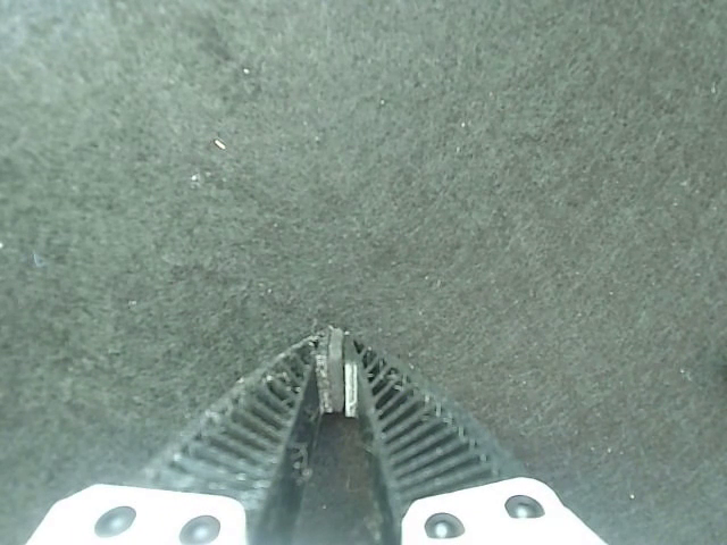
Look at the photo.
range to the surface at (x=385, y=436)	9.3 centimetres
the surface at (x=184, y=41)–the surface at (x=333, y=262) distance	6.5 centimetres
measured depth of the surface at (x=158, y=53)	12.5 centimetres
the surface at (x=190, y=318) range from camera	13.3 centimetres
